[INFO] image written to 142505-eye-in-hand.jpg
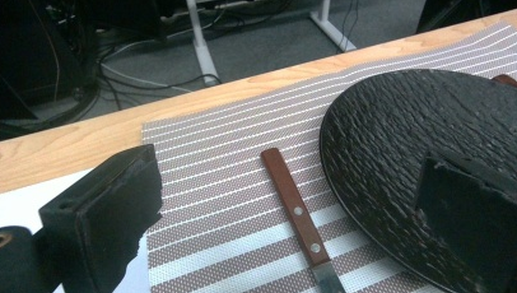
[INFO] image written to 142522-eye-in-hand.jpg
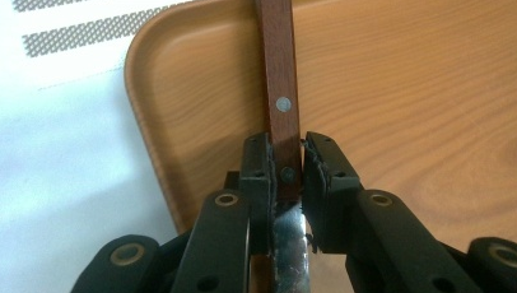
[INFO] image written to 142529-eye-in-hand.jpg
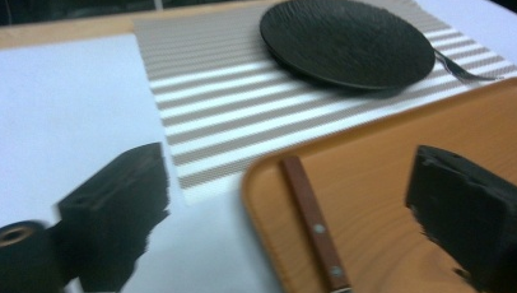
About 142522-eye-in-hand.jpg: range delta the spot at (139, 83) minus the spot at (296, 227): 0.022 meters.
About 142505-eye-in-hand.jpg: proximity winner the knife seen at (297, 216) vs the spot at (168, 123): The knife seen at (297, 216).
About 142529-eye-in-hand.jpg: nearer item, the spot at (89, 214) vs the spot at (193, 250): The spot at (89, 214).
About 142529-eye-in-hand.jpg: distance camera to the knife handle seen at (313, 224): 0.182 meters.
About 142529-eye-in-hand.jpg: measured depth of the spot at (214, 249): 0.178 meters.
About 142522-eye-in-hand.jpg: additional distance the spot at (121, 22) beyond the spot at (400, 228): 0.070 meters.
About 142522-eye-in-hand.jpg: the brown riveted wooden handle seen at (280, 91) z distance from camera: 0.089 meters.
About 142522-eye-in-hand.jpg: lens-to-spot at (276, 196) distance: 0.093 meters.
